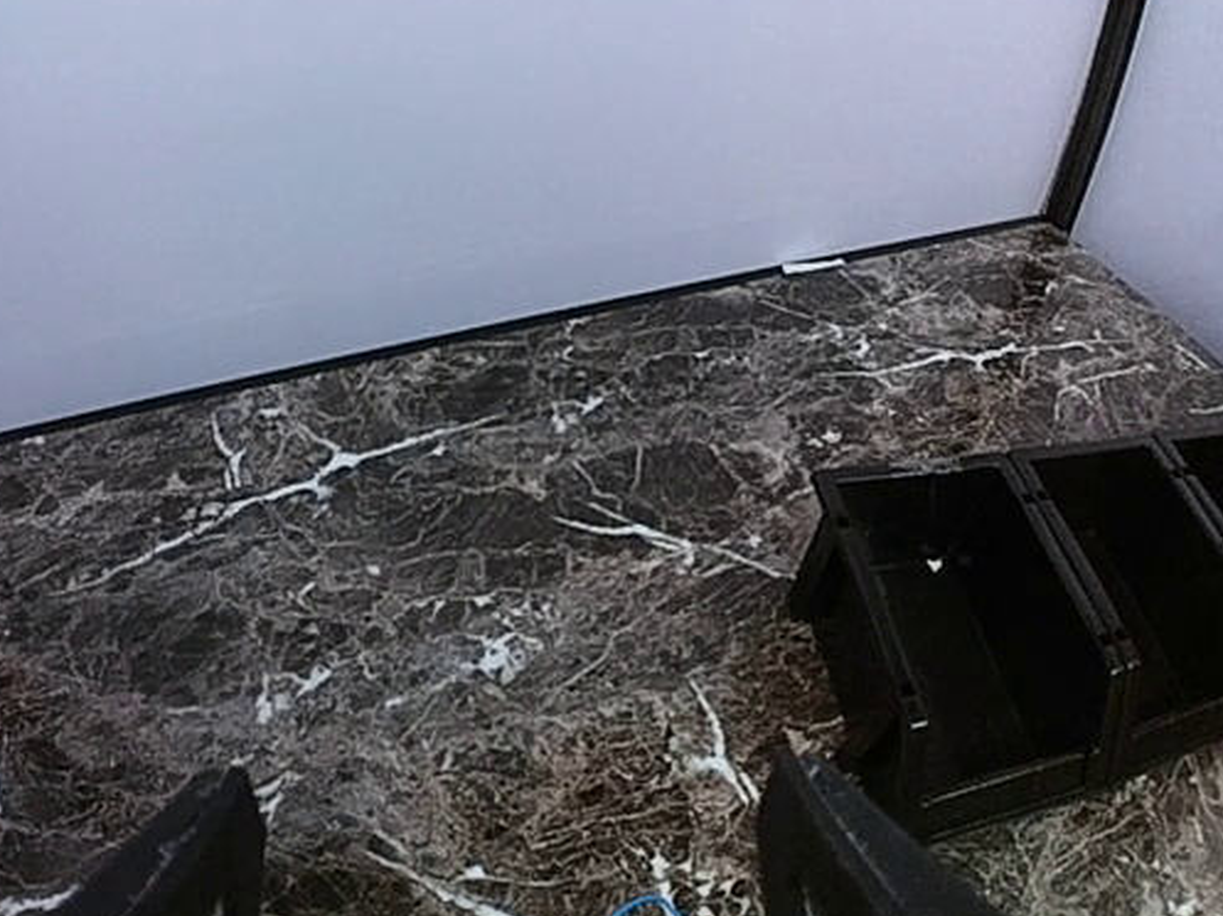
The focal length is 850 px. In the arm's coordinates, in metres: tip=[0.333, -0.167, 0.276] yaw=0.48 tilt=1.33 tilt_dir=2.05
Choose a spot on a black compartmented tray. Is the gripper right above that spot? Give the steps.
Black compartmented tray: at (975, 666)
Where the gripper would land: below the image
Offset right in the image ≈ 0.252 m
Offset up in the image ≈ 0.160 m
Image right, in the arm's axes = (cos(yaw), sin(yaw)) = (cos(0.48), sin(0.48)) = (0.887, 0.462)
Image up, in the arm's axes = (-sin(yaw), cos(yaw)) = (-0.462, 0.887)
Move = offset right × image right + offset up × image up = 0.252 × (0.887, 0.462) + 0.160 × (-0.462, 0.887) = (0.150, 0.258) m
Target = tip + move = (0.333, -0.167) + (0.150, 0.258) = (0.483, 0.091) m
Length of the move = √(0.150² + 0.258²) = 0.298 m
Lined up (within 0.02 m)? 0.298 ≥ 0.02, so no
